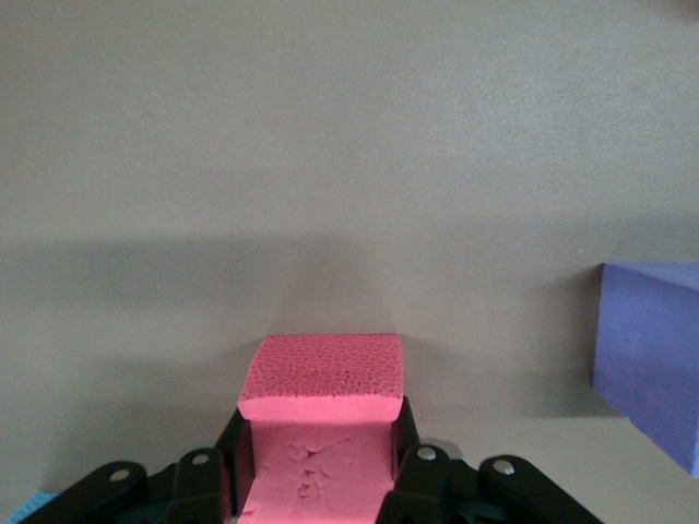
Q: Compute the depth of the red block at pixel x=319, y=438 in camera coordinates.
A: The camera is 5.4 inches from the red block at pixel x=319, y=438.
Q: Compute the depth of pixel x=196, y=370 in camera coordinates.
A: The camera is 7.7 inches from pixel x=196, y=370.
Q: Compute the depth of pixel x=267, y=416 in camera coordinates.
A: The camera is 5.3 inches from pixel x=267, y=416.
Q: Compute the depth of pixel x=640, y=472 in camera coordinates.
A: The camera is 7.8 inches from pixel x=640, y=472.
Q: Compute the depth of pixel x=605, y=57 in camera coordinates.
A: The camera is 6.6 inches from pixel x=605, y=57.
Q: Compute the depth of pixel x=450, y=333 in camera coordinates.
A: The camera is 7.5 inches from pixel x=450, y=333.
